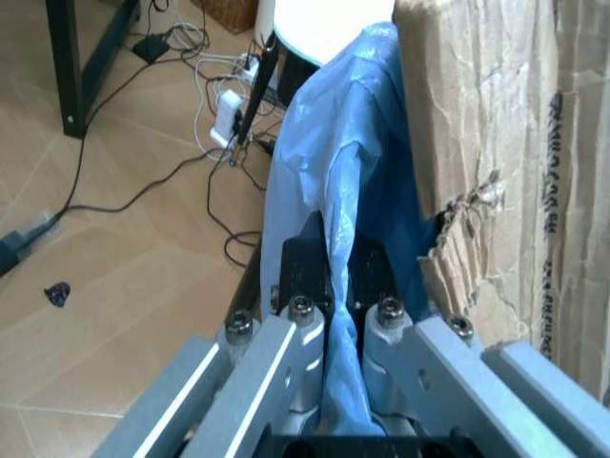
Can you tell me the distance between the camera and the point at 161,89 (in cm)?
131.2

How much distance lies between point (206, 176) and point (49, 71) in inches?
24.88

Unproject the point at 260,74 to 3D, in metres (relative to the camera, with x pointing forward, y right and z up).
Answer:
(1.010, -0.139, 0.386)

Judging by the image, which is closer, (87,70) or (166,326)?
(166,326)

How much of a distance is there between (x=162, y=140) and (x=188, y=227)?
12.90 inches

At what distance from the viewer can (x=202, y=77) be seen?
1468 millimetres

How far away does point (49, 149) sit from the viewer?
97.0 centimetres

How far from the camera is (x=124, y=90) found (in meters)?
1.225

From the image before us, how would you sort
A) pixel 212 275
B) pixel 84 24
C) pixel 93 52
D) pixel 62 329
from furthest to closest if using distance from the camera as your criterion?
1. pixel 84 24
2. pixel 93 52
3. pixel 212 275
4. pixel 62 329

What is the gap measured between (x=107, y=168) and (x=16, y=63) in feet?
1.511

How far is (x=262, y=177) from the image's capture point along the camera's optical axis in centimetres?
129.6

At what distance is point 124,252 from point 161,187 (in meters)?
0.234

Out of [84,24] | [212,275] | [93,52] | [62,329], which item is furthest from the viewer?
[84,24]

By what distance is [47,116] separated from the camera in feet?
3.356

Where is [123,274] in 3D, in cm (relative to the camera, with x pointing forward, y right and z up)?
(87.8, -51.4, -9.1)

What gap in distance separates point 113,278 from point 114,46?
800mm

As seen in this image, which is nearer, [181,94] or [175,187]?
[175,187]

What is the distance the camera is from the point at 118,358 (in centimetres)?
77.2

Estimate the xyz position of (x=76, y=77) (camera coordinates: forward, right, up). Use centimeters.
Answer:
(92.5, -68.6, 35.0)

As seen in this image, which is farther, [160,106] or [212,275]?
[160,106]

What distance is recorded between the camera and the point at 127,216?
96.6cm

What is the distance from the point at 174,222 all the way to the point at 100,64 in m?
0.576

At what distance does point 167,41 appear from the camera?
1492 mm
